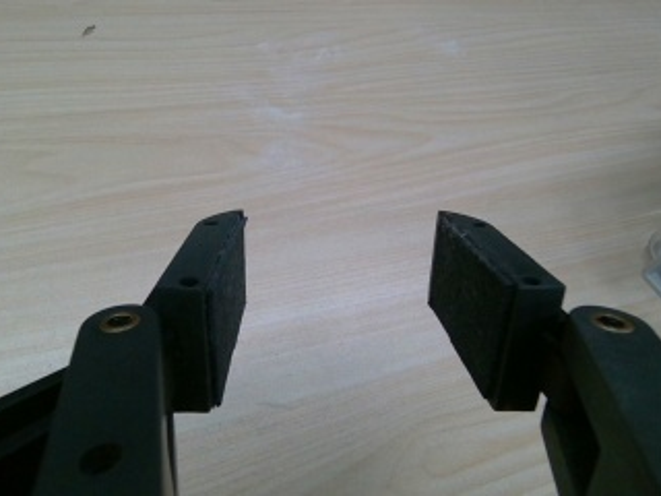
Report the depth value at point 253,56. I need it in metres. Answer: 0.304 m
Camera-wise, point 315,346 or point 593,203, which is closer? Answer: point 315,346
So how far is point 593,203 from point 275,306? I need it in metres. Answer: 0.198 m
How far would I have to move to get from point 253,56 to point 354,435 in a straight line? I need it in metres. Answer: 0.252 m
